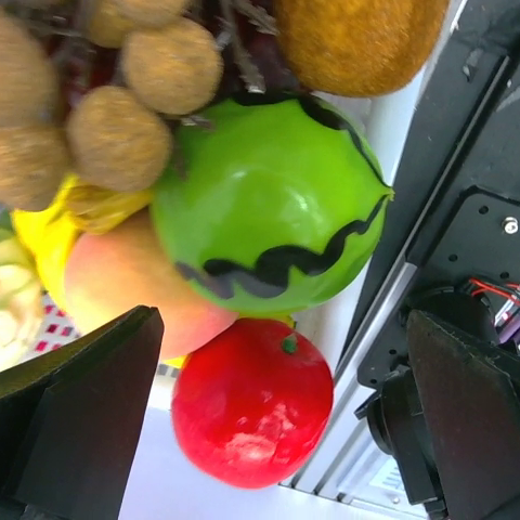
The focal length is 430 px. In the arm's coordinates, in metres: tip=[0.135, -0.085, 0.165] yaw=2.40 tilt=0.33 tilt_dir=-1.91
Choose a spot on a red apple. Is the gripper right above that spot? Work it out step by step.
Red apple: pixel (254, 401)
Going straight down, the gripper lands at: (282, 314)
Offset right in the picture ≈ -0.012 m
Offset up in the picture ≈ -0.049 m
Picture right, in the arm's axes = (cos(yaw), sin(yaw)) = (cos(2.40), sin(2.40)) = (-0.737, 0.675)
Picture up, in the arm's axes = (-sin(yaw), cos(yaw)) = (-0.675, -0.737)
Move = offset right × picture right + offset up × picture up = -0.012 × (-0.737, 0.675) + (-0.049) × (-0.675, -0.737) = (0.042, 0.028) m
Goal = tip + move = (0.135, -0.085) + (0.042, 0.028) = (0.177, -0.057) m
Length of the move = √(0.042² + 0.028²) = 0.050 m
Lined up (within 0.02 m)? 0.050 ≥ 0.02, so no
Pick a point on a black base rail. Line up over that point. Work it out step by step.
Black base rail: pixel (486, 163)
Going straight down, the gripper lands at: (282, 314)
Offset right in the picture ≈ 0.107 m
Offset up in the picture ≈ 0.006 m
Picture right, in the arm's axes = (cos(yaw), sin(yaw)) = (cos(2.40), sin(2.40)) = (-0.737, 0.675)
Picture up, in the arm's axes = (-sin(yaw), cos(yaw)) = (-0.675, -0.737)
Move = offset right × picture right + offset up × picture up = 0.107 × (-0.737, 0.675) + 0.006 × (-0.675, -0.737) = (-0.083, 0.068) m
Goal = tip + move = (0.135, -0.085) + (-0.083, 0.068) = (0.052, -0.017) m
Length of the move = √((-0.083)² + 0.068²) = 0.107 m
Lined up before moving (within 0.02 m)? 0.107 ≥ 0.02, so no
